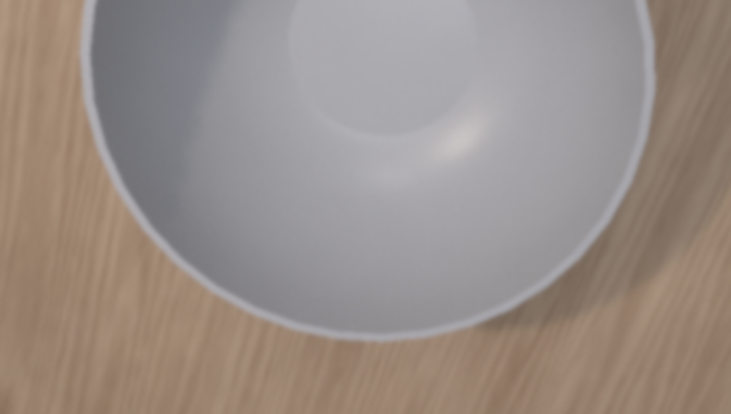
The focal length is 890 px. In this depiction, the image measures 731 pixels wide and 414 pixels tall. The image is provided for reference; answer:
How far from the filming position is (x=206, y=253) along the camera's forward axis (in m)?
0.322

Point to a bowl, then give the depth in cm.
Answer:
(368, 62), 34.7 cm

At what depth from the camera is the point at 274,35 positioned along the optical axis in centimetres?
34.4

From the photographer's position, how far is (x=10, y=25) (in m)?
0.358

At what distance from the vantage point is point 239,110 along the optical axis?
1.140ft

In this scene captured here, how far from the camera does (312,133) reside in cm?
35.8

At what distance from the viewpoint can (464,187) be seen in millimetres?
350

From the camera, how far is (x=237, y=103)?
13.65 inches
